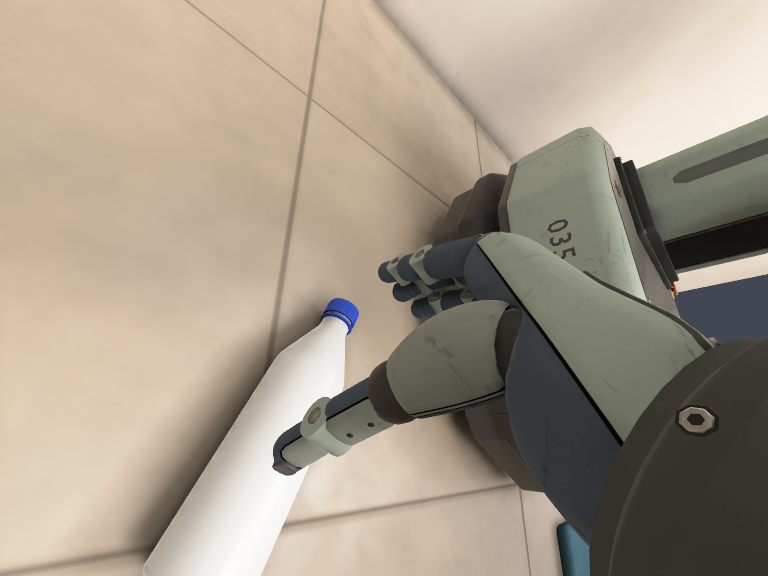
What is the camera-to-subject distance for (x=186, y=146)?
291mm

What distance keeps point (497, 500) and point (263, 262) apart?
0.46 meters

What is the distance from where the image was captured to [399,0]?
2.049ft

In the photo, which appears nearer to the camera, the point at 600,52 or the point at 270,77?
the point at 270,77

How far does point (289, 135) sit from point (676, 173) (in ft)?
1.54

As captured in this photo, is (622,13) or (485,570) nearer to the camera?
(485,570)

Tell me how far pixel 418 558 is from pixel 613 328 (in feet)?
1.31

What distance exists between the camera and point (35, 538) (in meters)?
0.17

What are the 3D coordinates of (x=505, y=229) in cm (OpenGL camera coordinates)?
(14.1, 6.8, -39.3)

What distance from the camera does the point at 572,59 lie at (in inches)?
28.18

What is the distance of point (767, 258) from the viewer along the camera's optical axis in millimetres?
1468

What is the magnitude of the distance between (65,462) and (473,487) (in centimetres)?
42.8

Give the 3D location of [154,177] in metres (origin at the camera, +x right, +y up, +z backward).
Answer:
(-0.179, 0.086, -0.265)

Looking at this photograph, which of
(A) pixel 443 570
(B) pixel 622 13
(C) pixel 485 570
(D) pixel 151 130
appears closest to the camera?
(D) pixel 151 130

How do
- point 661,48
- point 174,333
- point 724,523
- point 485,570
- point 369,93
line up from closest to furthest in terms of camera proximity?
1. point 724,523
2. point 174,333
3. point 485,570
4. point 369,93
5. point 661,48

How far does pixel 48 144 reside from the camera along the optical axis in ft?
0.73

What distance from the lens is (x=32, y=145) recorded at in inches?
8.54

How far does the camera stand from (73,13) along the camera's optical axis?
0.26 meters

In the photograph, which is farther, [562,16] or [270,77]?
[562,16]

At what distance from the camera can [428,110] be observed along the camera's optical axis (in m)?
0.67

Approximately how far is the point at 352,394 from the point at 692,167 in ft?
1.71

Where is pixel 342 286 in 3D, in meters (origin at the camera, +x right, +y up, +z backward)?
(-0.046, 0.002, -0.377)

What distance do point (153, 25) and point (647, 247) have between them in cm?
59.4
